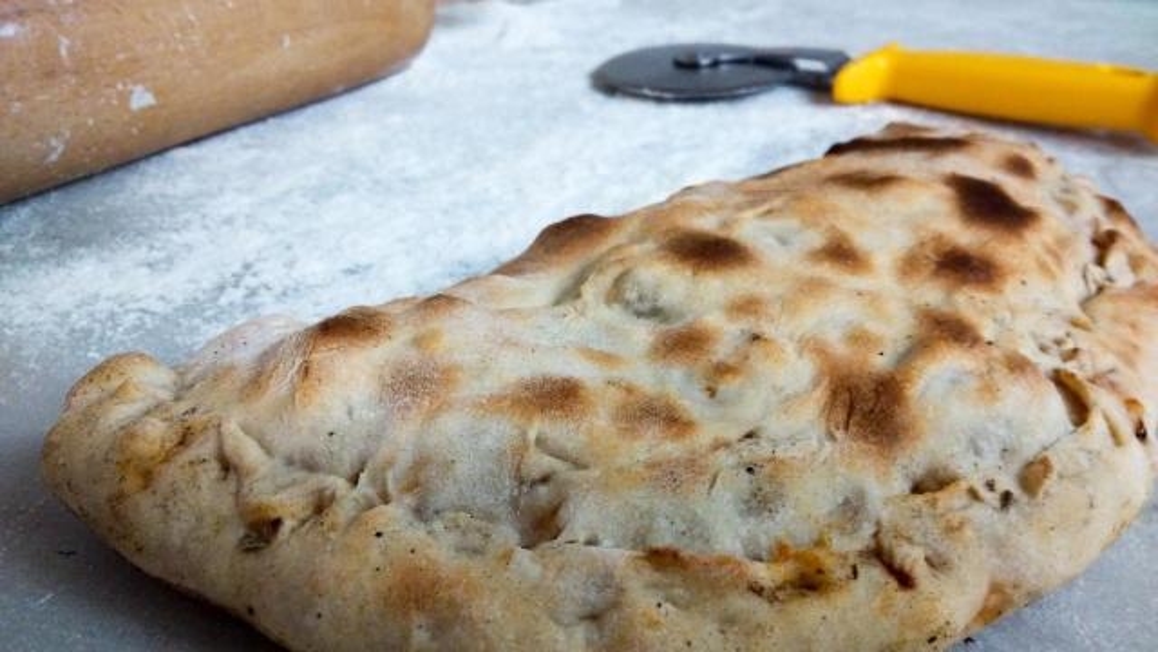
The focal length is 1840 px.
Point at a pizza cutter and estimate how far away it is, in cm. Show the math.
Location: (901, 82)
Opposite edges: (603, 66), (1157, 98)
Size in the image = √((1157 − 603)² + (98 − 66)²) = 555 px
Real size ≈ 18.3 cm
Distance from the camera = focal length × real size ÷ size in the image = 1840 × 18.3 ÷ 555 = 60.7 cm
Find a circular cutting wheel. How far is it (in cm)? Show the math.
Location: (686, 78)
Opposite edges: (592, 73), (791, 73)
Size in the image = 791 − 592 = 199 px
Real size ≈ 6.8 cm
Distance from the camera = focal length × real size ÷ size in the image = 1840 × 6.8 ÷ 199 = 62.9 cm
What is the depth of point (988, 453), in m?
0.398
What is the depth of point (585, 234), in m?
0.451
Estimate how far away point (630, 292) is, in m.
0.425
